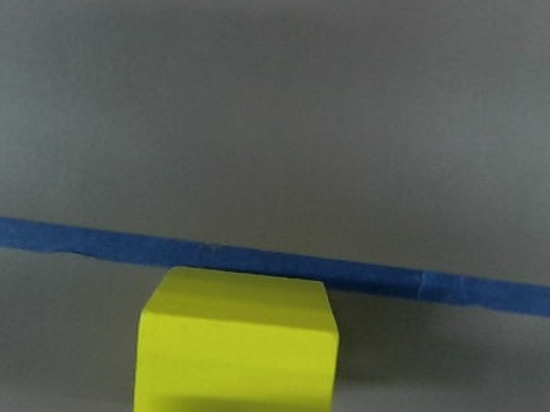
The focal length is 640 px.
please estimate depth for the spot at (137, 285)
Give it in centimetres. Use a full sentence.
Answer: Seen from the camera, the spot at (137, 285) lies at a depth of 20.7 cm.
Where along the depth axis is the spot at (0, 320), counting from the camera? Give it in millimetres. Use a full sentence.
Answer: From where the picture was taken, the spot at (0, 320) is about 208 mm away.
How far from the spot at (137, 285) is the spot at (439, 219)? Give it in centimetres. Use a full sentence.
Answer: The Euclidean distance from the spot at (439, 219) to the spot at (137, 285) measures 9.9 cm.
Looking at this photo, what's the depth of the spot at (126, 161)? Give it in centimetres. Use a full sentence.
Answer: The camera is separated from the spot at (126, 161) by 20.3 cm.
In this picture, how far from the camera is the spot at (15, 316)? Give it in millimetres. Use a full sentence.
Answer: The spot at (15, 316) is at a depth of 208 mm.
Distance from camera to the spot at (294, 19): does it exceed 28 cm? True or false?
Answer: False
